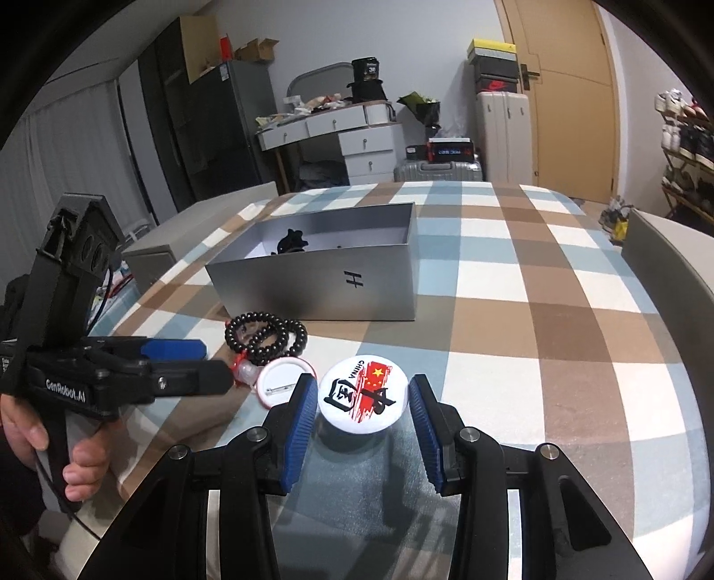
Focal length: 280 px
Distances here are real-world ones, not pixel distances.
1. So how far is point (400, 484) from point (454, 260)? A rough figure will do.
22 centimeters.
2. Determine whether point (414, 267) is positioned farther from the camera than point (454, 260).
Nope.
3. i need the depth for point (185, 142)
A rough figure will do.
171 centimeters.
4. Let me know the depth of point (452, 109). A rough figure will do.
148 centimeters.
